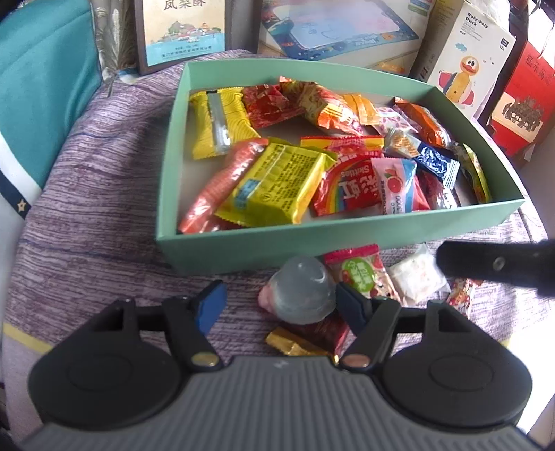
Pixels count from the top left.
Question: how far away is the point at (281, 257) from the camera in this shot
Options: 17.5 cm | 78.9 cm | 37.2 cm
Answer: 17.5 cm

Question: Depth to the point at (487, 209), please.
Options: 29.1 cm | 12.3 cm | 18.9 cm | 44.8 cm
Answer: 18.9 cm

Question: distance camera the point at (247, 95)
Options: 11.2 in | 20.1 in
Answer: 11.2 in

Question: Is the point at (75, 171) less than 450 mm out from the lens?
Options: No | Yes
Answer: Yes

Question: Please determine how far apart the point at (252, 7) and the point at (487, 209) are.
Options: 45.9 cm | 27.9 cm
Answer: 45.9 cm

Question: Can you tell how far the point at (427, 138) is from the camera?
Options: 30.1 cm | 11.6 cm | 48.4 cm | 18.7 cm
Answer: 30.1 cm

